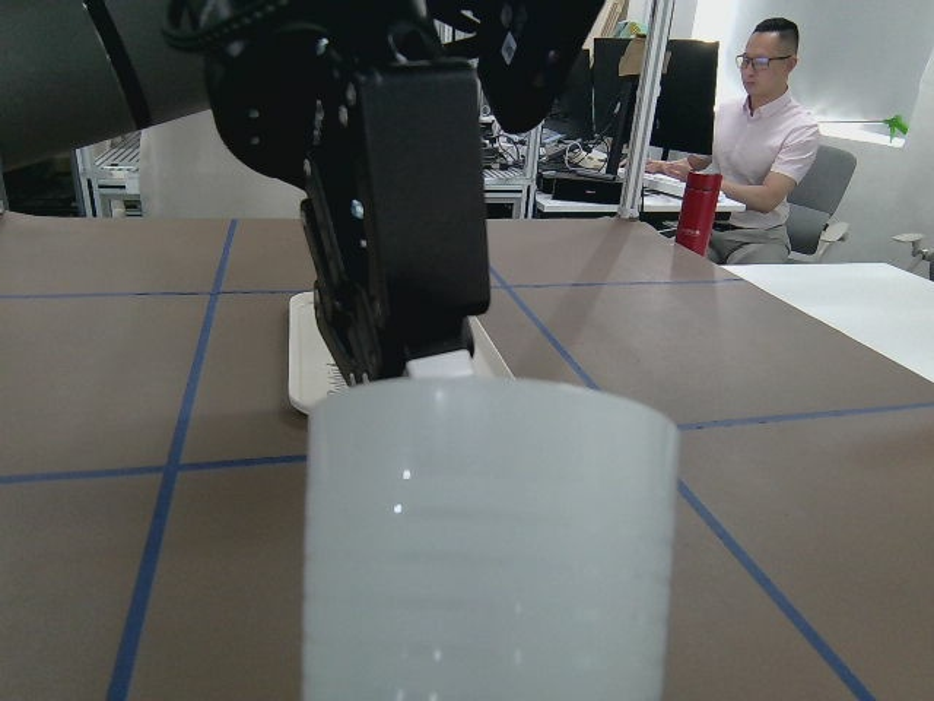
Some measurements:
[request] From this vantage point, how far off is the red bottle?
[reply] 131.0 cm
